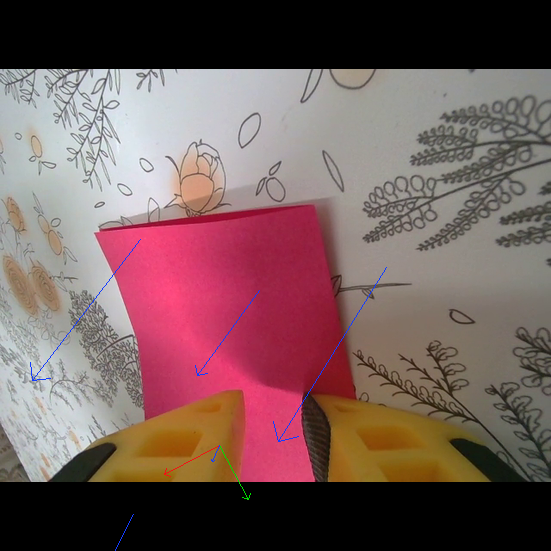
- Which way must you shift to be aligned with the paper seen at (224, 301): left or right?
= left
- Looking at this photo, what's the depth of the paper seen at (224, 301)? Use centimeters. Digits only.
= 9.4
